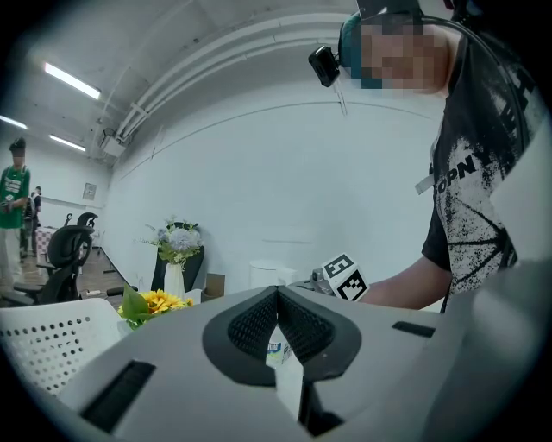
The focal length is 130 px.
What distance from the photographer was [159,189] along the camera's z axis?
1.23 metres

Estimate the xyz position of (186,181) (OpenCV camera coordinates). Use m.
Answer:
(-0.857, -0.395, 1.089)

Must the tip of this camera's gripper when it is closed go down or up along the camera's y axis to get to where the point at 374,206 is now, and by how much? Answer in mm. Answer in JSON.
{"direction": "up", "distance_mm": 146}

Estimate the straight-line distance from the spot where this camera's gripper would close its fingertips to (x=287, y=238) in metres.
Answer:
0.68

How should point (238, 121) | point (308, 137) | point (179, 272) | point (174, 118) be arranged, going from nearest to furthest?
point (179, 272)
point (308, 137)
point (238, 121)
point (174, 118)

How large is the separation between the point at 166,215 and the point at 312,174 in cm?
143.8

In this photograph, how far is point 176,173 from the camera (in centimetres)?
115.9

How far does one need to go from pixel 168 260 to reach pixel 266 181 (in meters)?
0.70

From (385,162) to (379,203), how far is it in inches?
11.30

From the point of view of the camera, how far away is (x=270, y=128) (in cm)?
89.1

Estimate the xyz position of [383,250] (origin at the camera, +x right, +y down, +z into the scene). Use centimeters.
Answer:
(62.3, 16.4, 62.1)

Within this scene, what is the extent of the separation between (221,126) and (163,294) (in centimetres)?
139.2

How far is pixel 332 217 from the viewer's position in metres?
0.72

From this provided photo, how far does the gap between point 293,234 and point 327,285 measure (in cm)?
54.8

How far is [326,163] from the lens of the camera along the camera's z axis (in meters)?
0.76

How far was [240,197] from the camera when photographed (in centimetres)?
90.0

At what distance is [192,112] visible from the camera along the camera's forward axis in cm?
125.1

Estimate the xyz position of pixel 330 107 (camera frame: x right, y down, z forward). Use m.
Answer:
(0.428, -0.895, 0.773)

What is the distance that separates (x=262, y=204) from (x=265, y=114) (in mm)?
802

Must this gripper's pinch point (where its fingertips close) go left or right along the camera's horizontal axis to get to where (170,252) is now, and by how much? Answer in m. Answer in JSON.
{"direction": "left", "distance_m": 0.345}

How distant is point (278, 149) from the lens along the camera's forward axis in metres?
0.86

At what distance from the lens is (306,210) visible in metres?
0.77

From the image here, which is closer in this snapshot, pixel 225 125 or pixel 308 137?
pixel 308 137

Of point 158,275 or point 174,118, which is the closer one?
point 158,275

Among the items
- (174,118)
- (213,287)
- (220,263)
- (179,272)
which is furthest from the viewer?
(174,118)

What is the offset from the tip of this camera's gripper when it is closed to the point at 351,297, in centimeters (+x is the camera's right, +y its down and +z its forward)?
(12.7, 8.0, 8.5)

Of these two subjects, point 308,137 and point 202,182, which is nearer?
point 308,137
